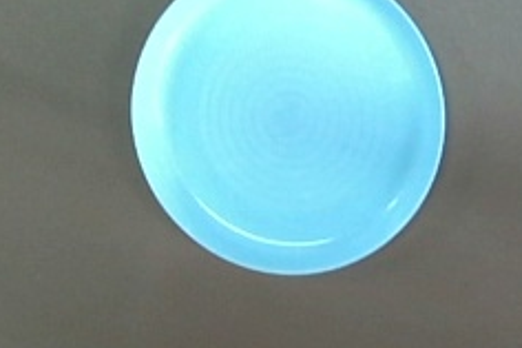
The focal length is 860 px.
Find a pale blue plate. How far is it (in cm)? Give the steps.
Pixel: (288, 91)
Edges: (133, 115), (443, 115)
Apparent size = 443 - 133 = 310 px
True size ≈ 18.4 cm
Depth = focal length * true size / apparent size = 860 * 18.4 / 310 = 51.0 cm
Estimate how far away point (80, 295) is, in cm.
56.7
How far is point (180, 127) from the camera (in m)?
0.521
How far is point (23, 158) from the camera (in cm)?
54.1
